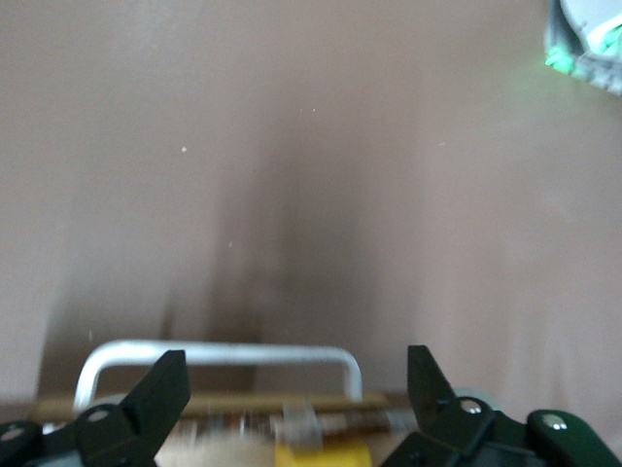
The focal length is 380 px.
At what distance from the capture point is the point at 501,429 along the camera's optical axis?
0.311 feet

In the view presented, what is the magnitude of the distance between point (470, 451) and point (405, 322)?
1.175 ft

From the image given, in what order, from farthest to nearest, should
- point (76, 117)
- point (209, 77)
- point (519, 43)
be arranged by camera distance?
1. point (519, 43)
2. point (209, 77)
3. point (76, 117)

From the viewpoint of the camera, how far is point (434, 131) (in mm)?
475

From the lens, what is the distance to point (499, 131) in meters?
0.51

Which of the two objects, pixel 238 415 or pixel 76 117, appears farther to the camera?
pixel 76 117

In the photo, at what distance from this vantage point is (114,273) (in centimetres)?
34.2

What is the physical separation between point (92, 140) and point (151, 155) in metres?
0.05

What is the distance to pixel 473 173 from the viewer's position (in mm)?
487

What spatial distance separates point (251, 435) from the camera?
201 mm

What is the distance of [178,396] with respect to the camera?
0.13 meters

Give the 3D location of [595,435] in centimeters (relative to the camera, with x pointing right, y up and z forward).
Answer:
(6.5, -4.6, 8.7)

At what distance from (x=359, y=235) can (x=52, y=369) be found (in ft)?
1.03

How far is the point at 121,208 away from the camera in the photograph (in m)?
0.35

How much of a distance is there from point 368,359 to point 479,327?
0.509ft

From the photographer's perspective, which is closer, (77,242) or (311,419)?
(311,419)

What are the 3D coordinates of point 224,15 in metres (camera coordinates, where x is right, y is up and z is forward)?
(-0.097, 0.239, 0.402)
